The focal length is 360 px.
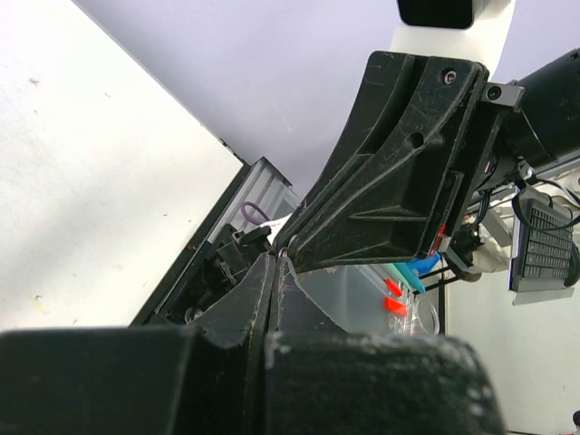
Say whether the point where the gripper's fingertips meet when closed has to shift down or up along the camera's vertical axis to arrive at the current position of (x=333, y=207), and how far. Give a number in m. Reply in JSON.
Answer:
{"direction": "up", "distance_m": 0.023}

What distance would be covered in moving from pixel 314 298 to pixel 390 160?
59.4 centimetres

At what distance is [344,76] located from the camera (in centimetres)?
60.5

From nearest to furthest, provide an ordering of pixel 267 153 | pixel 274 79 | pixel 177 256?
1. pixel 177 256
2. pixel 274 79
3. pixel 267 153

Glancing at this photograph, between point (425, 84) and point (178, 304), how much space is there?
45.9cm

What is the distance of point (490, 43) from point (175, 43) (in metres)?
0.621

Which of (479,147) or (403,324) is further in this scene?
(403,324)

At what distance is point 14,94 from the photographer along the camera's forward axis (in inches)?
19.04

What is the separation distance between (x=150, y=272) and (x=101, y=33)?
0.441 metres

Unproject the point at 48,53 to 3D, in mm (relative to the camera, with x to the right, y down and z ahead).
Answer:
(-368, -259, 540)

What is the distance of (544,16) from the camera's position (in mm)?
473

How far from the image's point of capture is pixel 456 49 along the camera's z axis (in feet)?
0.586

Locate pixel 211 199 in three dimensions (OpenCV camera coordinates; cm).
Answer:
(-13.8, -3.9, 64.3)

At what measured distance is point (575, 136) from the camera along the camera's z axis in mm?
204

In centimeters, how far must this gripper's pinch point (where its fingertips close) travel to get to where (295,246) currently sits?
1.1

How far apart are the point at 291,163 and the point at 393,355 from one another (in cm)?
74.5

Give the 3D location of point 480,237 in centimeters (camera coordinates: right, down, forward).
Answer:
(71.9, 6.1, 132.1)

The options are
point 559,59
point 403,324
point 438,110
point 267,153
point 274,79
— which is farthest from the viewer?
point 403,324

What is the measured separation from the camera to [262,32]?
0.597 meters

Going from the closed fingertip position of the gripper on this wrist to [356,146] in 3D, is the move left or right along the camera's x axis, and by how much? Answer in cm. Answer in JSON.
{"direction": "right", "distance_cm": 3.8}

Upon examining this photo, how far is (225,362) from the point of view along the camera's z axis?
45mm

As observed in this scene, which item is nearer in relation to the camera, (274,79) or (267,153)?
(274,79)

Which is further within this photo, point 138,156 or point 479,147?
point 138,156

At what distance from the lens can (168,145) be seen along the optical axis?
624mm

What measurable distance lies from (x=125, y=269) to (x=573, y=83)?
506 millimetres

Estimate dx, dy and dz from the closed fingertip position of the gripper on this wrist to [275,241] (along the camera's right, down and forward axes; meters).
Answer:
(0.000, -0.008, 0.008)

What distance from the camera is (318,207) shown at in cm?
16.0
